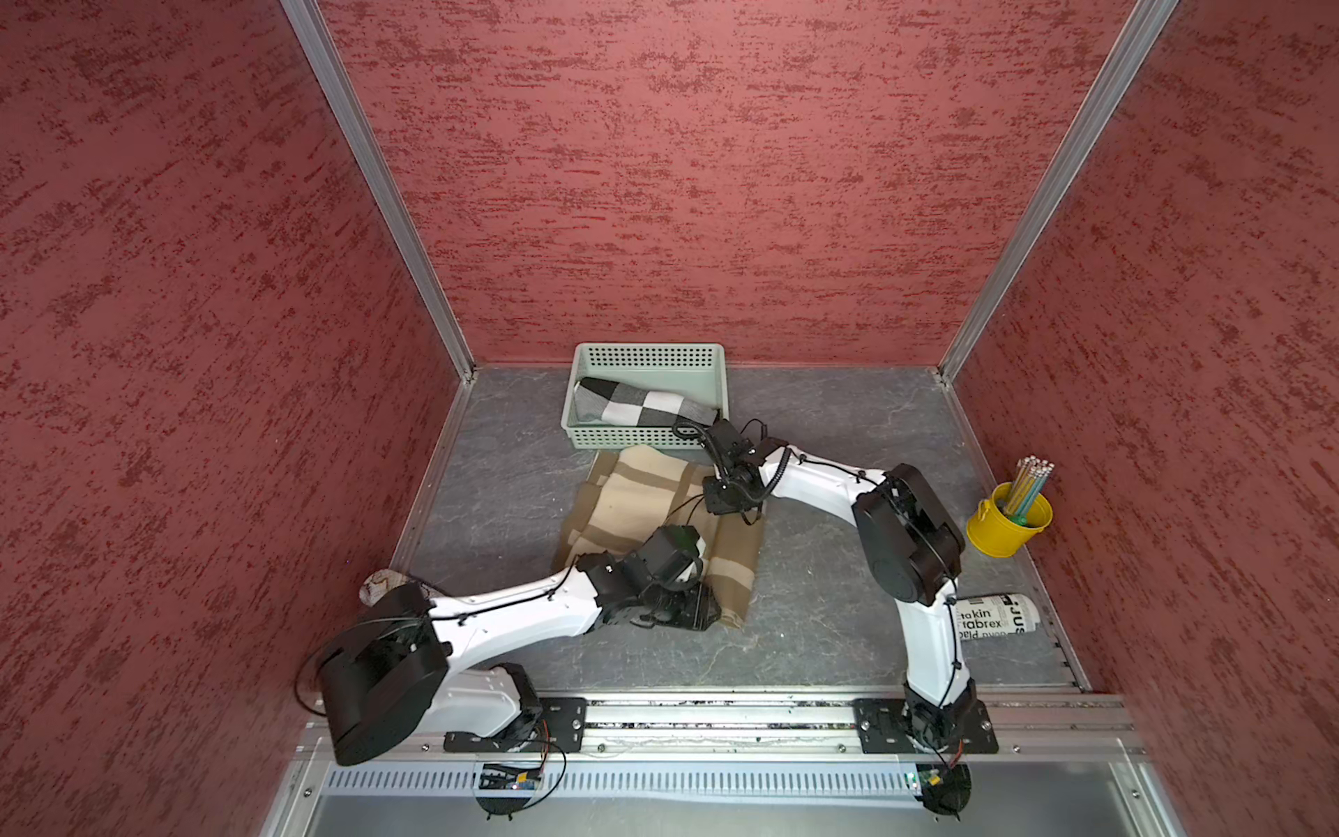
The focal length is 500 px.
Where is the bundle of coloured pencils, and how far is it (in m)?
(1033, 471), 0.841 m
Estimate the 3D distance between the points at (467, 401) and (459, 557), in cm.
41.3
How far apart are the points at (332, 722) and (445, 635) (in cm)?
11.2
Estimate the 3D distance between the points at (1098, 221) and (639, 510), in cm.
92.9
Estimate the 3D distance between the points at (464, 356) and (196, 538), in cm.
70.7
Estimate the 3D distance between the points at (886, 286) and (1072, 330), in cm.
34.4
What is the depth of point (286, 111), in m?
0.707
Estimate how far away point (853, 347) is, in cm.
122.5
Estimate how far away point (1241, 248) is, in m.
0.614
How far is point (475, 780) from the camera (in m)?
0.718
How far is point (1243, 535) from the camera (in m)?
0.610
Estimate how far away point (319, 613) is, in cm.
77.7
